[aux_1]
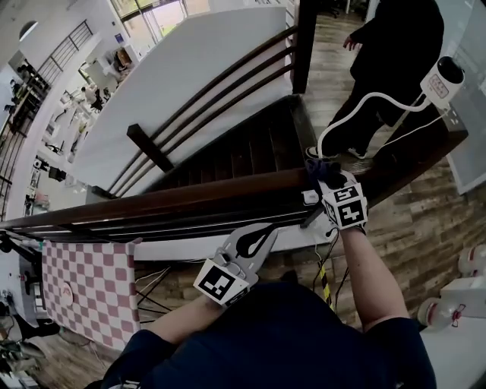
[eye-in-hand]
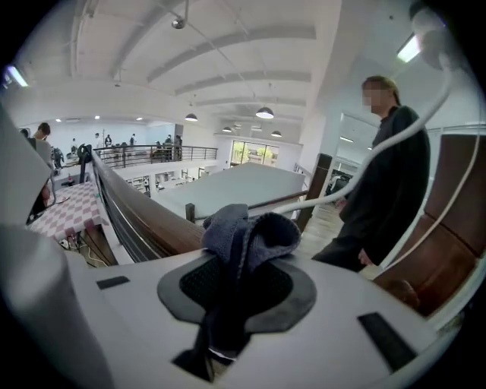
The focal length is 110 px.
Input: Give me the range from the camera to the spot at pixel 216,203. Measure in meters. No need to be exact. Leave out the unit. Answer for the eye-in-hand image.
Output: 2.0
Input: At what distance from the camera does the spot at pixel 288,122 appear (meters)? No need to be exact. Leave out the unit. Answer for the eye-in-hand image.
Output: 5.6
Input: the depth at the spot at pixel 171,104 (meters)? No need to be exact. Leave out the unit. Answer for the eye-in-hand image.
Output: 4.0
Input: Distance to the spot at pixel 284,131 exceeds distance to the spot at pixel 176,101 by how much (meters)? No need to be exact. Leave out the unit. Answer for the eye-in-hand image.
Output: 1.8
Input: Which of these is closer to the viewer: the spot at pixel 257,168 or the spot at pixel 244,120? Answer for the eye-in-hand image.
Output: spot at pixel 257,168
